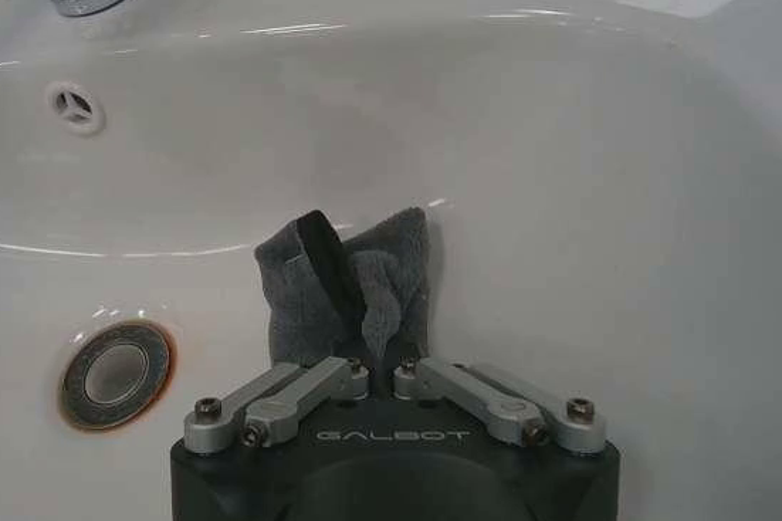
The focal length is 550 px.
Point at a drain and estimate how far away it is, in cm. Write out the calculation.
Location: (118, 375)
Edge pixels: (71, 421), (161, 331)
Size in pixels = √((161 - 71)² + (421 - 331)²) = 127 px
Real size ≈ 6.2 cm
Depth = focal length × real size / size in pixels = 550 × 6.2 / 127 = 26.9 cm
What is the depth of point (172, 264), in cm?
30.1
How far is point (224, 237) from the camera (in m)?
0.288
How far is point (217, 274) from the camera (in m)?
0.294
